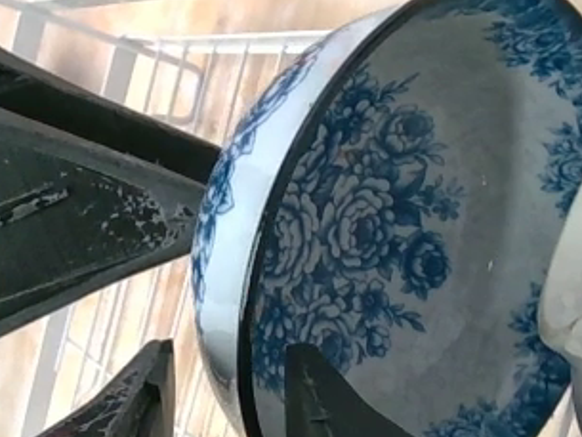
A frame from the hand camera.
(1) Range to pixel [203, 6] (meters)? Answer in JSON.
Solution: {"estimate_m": 0.446}
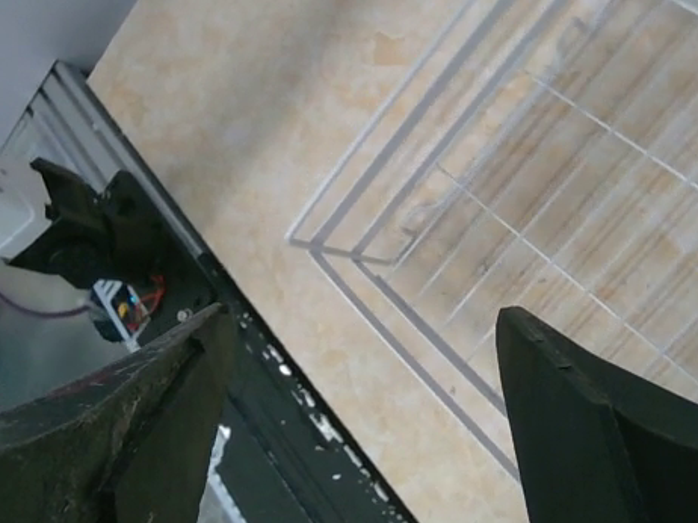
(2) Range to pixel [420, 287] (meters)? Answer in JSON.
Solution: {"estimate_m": 0.449}
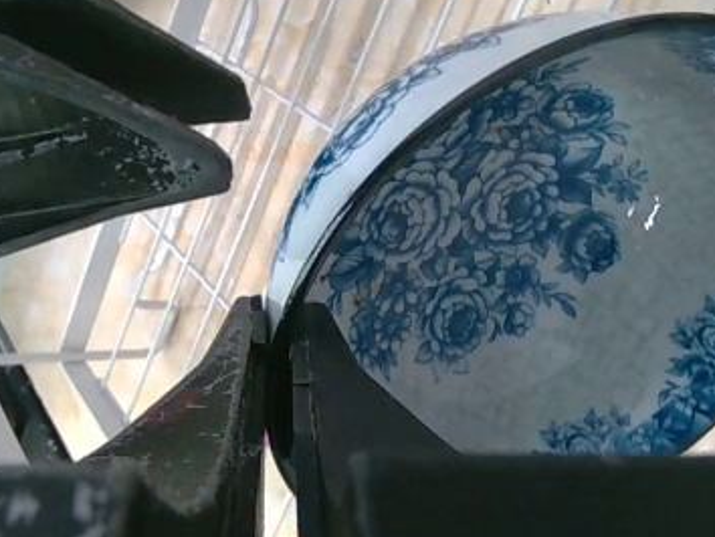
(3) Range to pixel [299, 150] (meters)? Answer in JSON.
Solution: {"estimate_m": 0.357}
